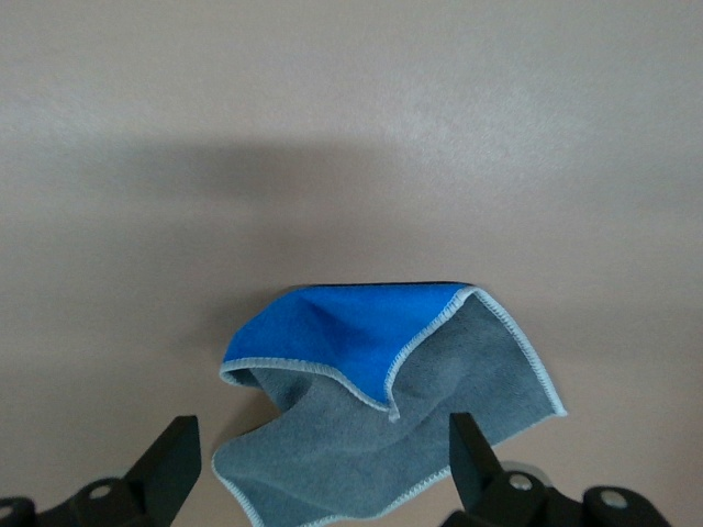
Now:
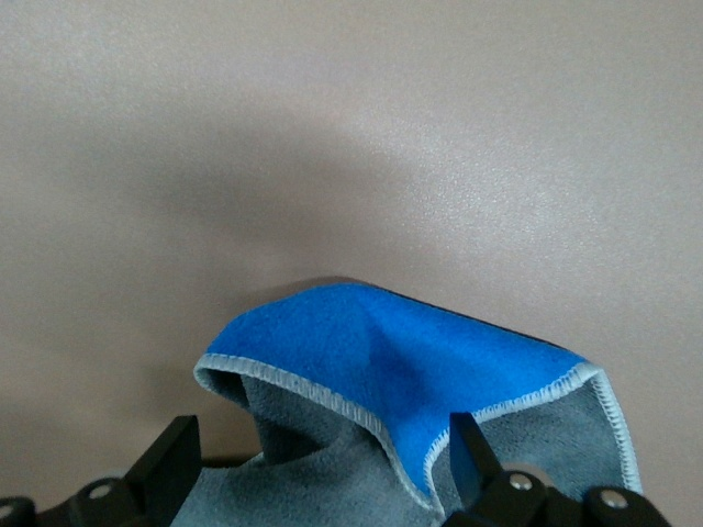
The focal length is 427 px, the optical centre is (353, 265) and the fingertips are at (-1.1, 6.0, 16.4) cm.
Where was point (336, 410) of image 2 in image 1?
[304, 370]
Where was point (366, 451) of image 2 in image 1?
[333, 388]
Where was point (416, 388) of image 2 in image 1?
[364, 339]
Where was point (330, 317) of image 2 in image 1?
[287, 316]
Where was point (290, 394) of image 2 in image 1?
[277, 369]
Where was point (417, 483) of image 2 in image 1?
[378, 398]
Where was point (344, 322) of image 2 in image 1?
[296, 316]
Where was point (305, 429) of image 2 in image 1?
[296, 388]
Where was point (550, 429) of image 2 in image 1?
[460, 337]
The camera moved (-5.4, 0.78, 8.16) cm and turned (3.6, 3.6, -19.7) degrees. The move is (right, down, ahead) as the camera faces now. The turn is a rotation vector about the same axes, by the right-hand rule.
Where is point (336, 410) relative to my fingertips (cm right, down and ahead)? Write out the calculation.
Same point in image 1: (304, 370)
Lens distortion: small
Without the rotation = (304, 370) rotated by (-3.6, -3.6, 19.7) degrees = (238, 372)
Parallax in x = 238 − 336 = -98 px
Pixels from centre = 238 − 353 = -115 px
Depth = (focal length × move right − pixels from centre × move ahead) ÷ parallax = (427 × (-5.4) − (-115) × 8.16) ÷ (-98) = (-2305.8 − (-938.4)) ÷ (-98) = -1367.4 ÷ (-98) = 14.0 cm
Right of the camera = (x − centre x) × depth ÷ focal length = (336 − 353) × 14.0 ÷ 427 = -0.6 cm
Down from the camera = (y − centre y) × depth ÷ focal length = (410 − 265) × 14.0 ÷ 427 = 4.8 cm
From the fingertips = (right, down, depth) − fingertips = (-0.6, 4.8, 14.0) − (-1.1, 6.0, 16.4) = (0.5, -1.2, -2.4) cm
Between the fingers? maybe
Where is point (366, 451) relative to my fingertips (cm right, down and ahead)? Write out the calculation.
Same point in image 1: (333, 388)
Lens distortion: small
Without the rotation = (333, 388) rotated by (-3.6, -3.6, 19.7) degrees = (260, 399)
Parallax in x = 260 − 366 = -106 px
Pixels from centre = 260 − 353 = -93 px
Depth = (focal length × move right − pixels from centre × move ahead) ÷ parallax = (427 × (-5.4) − (-93) × 8.16) ÷ (-106) = (-2305.8 − (-758.88)) ÷ (-106) = -1546.92 ÷ (-106) = 14.6 cm
Right of the camera = (x − centre x) × depth ÷ focal length = (366 − 353) × 14.6 ÷ 427 = 0.4 cm
Down from the camera = (y − centre y) × depth ÷ focal length = (451 − 265) × 14.6 ÷ 427 = 6.4 cm
From the fingertips = (right, down, depth) − fingertips = (0.4, 6.4, 14.6) − (-1.1, 6.0, 16.4) = (1.5, 0.4, -1.8) cm
Between the fingers? yes
